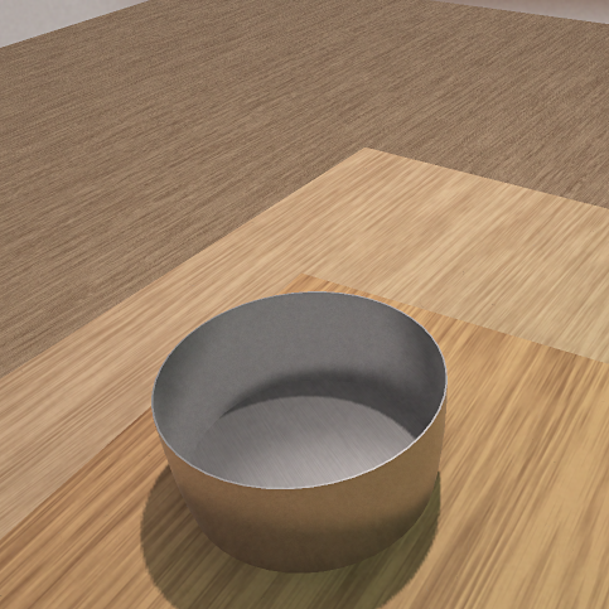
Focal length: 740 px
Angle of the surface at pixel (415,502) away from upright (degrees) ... 6°
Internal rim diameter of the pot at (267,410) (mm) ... 224 millimeters
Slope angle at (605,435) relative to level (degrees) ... 0°
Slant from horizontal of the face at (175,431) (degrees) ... 86°
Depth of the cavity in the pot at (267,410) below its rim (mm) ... 99 millimeters
